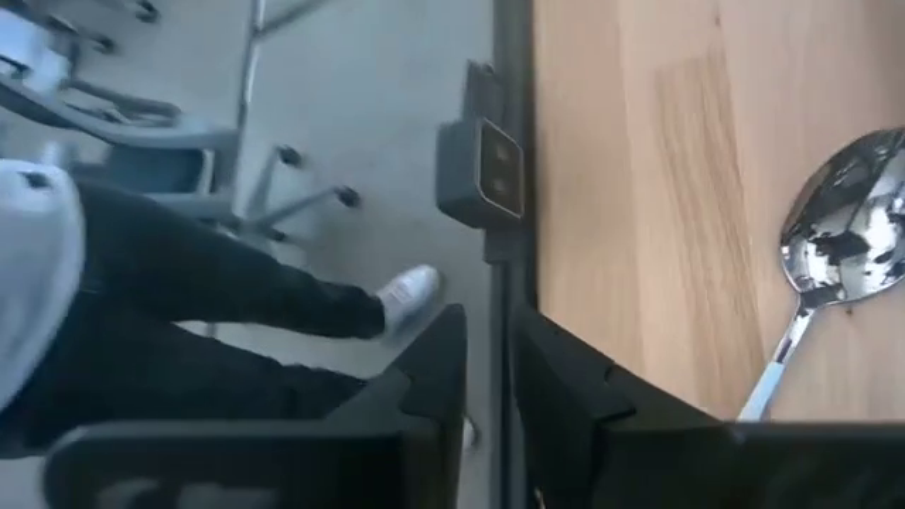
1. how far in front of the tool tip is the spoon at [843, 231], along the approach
Roughly 2.4 in ahead of the tips.
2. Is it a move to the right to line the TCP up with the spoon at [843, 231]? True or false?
True
